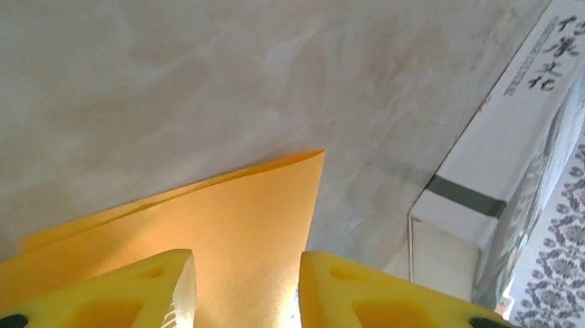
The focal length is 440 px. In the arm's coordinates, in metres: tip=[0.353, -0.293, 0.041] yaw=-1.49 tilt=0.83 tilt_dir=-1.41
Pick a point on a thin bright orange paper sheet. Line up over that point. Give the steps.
Thin bright orange paper sheet: at (242, 220)
Going straight down, the gripper lands at: (174, 223)
Offset right in the image ~ 0.025 m
Offset up in the image ~ -0.012 m
Image right, in the arm's axes = (cos(yaw), sin(yaw)) = (cos(-1.49), sin(-1.49)) = (0.081, -0.997)
Image up, in the arm's axes = (-sin(yaw), cos(yaw)) = (0.997, 0.081)
Move = offset right * image right + offset up * image up = 0.025 * (0.081, -0.997) + (-0.012) * (0.997, 0.081) = (-0.010, -0.026) m
Goal = tip + move = (0.353, -0.293) + (-0.010, -0.026) = (0.343, -0.319) m
Length of the move = sqrt((-0.010)**2 + (-0.026)**2) = 0.028 m
Lined up before moving (within 0.02 m)? 0.028 >= 0.02, so no
